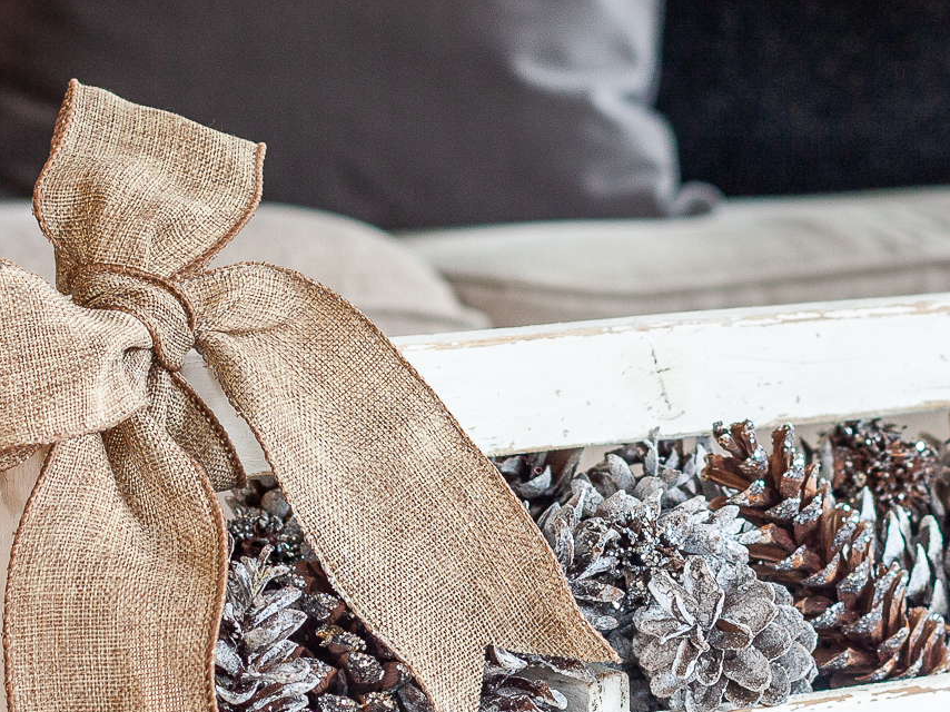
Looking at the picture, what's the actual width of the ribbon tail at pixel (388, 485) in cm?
5.7 centimeters
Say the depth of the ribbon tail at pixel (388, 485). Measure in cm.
60.2 centimeters
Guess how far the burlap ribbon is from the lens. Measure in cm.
58.8 centimeters
